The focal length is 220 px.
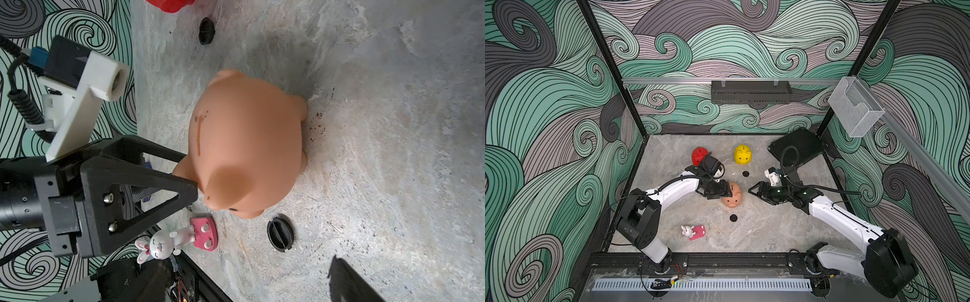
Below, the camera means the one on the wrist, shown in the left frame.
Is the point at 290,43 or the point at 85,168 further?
the point at 290,43

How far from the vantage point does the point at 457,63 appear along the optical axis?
0.138m

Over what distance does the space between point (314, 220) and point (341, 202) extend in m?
0.035

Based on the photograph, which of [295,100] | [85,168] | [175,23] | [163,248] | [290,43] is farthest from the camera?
[175,23]

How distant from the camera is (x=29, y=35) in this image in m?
0.522

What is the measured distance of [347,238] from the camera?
0.647 feet

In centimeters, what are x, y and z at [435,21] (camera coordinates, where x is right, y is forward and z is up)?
(12.9, 14.4, 8.1)

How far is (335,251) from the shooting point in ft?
0.680

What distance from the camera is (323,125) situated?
206 millimetres

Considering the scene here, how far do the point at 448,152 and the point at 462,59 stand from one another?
0.181 feet

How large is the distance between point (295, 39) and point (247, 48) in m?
0.071

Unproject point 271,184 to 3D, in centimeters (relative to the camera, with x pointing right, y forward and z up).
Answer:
(2.4, 17.5, -2.5)

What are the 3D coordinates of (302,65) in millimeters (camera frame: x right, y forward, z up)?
(60, 217, 80)

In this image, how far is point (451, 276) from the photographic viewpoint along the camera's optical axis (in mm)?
148

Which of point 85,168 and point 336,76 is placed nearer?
point 85,168

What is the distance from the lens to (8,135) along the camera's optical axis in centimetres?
53.4

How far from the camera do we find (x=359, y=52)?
17.9cm

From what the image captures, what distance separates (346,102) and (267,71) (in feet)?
0.323

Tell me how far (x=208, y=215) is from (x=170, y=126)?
0.627 feet

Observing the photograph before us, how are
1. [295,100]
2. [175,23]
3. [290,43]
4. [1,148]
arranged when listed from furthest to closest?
[1,148], [175,23], [290,43], [295,100]

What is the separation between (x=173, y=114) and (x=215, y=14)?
0.195 m

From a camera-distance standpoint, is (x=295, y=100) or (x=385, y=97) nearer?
(x=385, y=97)

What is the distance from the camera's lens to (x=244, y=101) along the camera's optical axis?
164 mm
